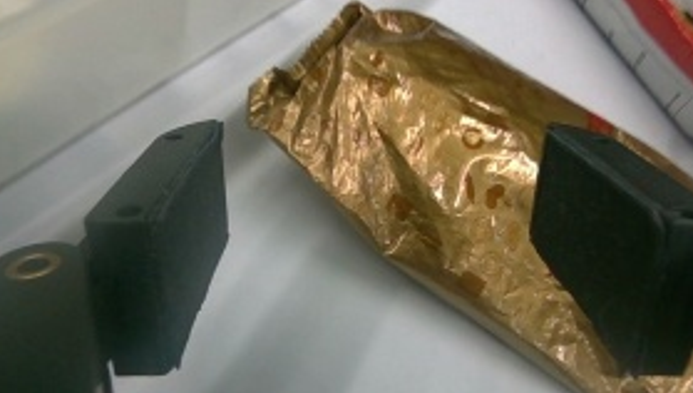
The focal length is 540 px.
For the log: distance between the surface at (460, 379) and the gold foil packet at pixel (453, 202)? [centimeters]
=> 4.4 cm.
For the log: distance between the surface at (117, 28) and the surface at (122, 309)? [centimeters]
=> 5.7 cm.
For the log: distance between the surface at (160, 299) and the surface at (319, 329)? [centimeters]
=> 6.2 cm.
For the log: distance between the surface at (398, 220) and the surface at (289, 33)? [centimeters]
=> 7.9 cm.
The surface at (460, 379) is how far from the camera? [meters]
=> 0.136 m.
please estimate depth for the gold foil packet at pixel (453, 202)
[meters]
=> 0.134 m.
